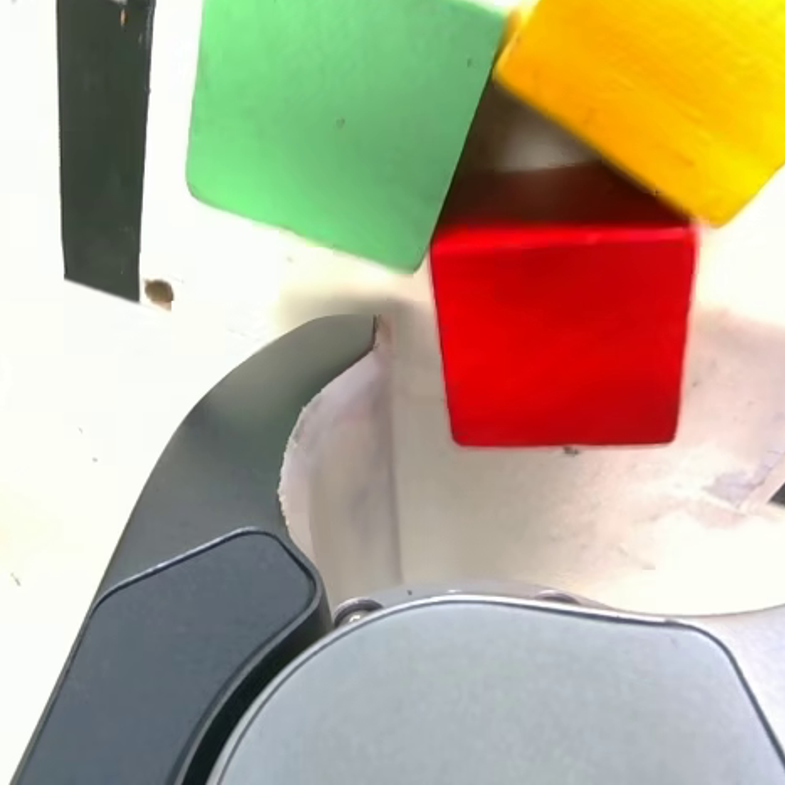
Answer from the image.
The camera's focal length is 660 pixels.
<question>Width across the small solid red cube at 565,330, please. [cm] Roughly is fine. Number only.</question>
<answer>4</answer>
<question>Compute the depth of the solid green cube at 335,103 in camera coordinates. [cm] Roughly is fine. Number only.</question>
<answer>9</answer>
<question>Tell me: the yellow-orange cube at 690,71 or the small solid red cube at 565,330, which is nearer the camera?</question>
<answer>yellow-orange cube</answer>
